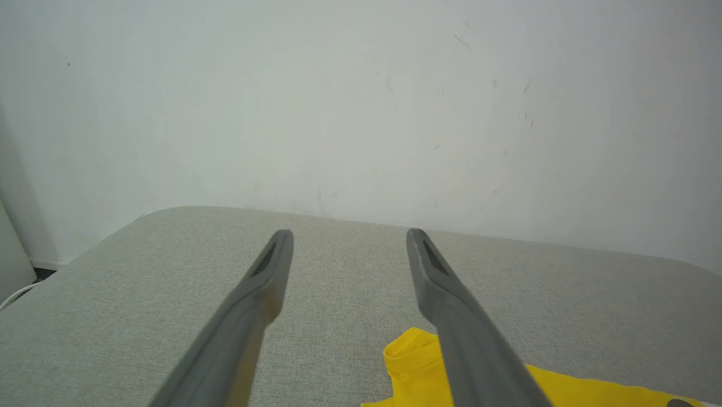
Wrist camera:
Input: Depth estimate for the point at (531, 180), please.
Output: The point at (531, 180) sits about 599 millimetres away.
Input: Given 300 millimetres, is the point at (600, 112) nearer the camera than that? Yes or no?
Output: No
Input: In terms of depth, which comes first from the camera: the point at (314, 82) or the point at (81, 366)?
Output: The point at (81, 366) is closer.
